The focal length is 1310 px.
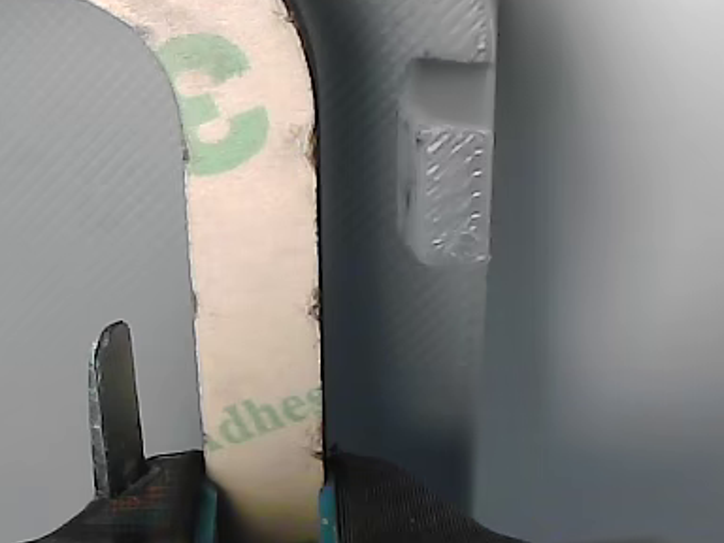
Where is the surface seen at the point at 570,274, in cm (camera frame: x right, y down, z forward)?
(3.0, 0.0, 18.9)

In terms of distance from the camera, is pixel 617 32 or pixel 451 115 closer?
pixel 451 115

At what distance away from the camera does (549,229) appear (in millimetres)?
186

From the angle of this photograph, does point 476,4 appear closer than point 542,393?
Yes

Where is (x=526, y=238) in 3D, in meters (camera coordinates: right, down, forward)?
(0.024, -0.005, 0.187)

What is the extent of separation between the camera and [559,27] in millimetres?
174

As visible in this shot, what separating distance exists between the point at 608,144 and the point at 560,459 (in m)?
0.05

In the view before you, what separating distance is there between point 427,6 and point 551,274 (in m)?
0.07

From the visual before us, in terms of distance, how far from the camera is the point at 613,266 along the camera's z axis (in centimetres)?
18.7

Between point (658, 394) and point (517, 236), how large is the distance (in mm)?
34

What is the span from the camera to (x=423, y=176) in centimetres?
11.0

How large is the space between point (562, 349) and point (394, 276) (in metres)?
0.06

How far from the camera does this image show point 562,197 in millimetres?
184

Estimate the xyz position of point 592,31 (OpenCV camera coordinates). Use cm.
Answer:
(3.2, -3.3, 17.3)

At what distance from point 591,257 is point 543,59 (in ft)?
0.10

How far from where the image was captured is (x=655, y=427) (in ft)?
0.65

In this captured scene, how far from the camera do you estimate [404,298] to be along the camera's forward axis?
0.14 m

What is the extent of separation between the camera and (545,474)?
0.20 metres

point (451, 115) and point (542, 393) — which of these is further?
point (542, 393)

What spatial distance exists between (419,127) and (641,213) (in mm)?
83

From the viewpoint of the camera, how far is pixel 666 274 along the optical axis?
0.613 ft
